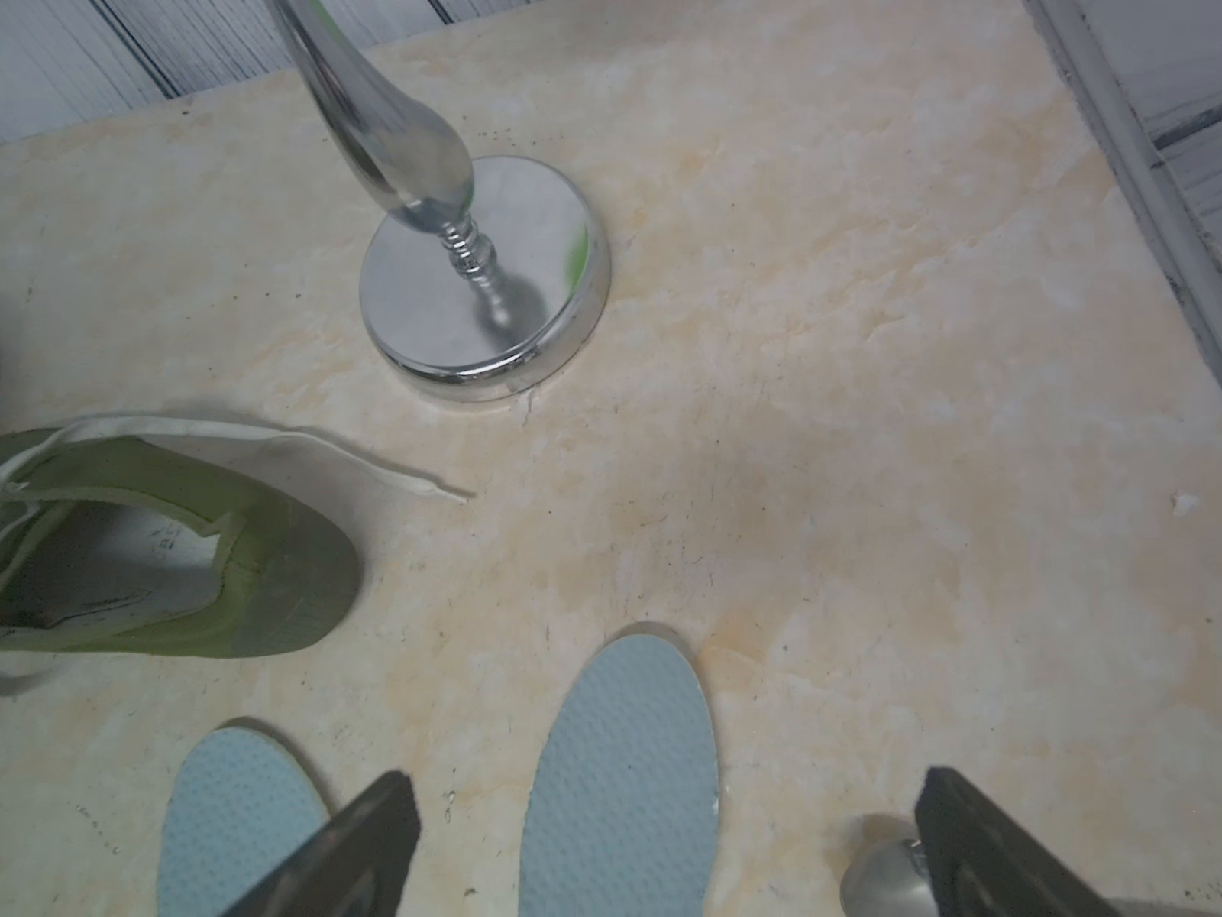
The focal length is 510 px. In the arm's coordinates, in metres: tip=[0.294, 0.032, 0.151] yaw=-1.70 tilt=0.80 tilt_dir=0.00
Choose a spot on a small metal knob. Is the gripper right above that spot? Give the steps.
Small metal knob: pixel (885, 873)
Going straight down, the gripper lands at: (714, 715)
Gap right in the image ≈ 0.063 m
Gap up in the image ≈ -0.048 m
Image right, in the arm's axes = (cos(yaw), sin(yaw)) = (cos(-1.70), sin(-1.70)) = (-0.129, -0.992)
Image up, in the arm's axes = (-sin(yaw), cos(yaw)) = (0.992, -0.129)
Move = gap right * image right + gap up * image up = 0.063 * (-0.129, -0.992) + (-0.048) * (0.992, -0.129) = (-0.056, -0.056) m
Goal = tip + move = (0.294, 0.032) + (-0.056, -0.056) = (0.238, -0.024) m
Length of the move = sqrt((-0.056)^2 + (-0.056)^2) = 0.079 m
Lined up (within 0.02 m)? 0.079 >= 0.02, so no
